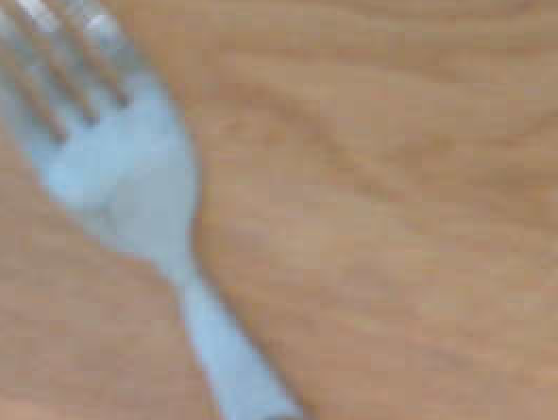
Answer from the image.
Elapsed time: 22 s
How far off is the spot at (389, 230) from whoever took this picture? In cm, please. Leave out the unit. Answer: 21.3
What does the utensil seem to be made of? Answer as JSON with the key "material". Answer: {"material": "metal"}
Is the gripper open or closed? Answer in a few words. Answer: Can't tell; no gripper visible.
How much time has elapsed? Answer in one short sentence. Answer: The elapsed time is 22 seconds.
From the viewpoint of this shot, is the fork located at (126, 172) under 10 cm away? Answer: no
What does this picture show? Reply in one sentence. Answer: A slightly blurry silver fork lies on a light brown surface with a wood-grain pattern.
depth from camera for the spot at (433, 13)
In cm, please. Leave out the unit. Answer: 21.5
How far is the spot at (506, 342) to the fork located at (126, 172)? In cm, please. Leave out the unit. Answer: 7.0
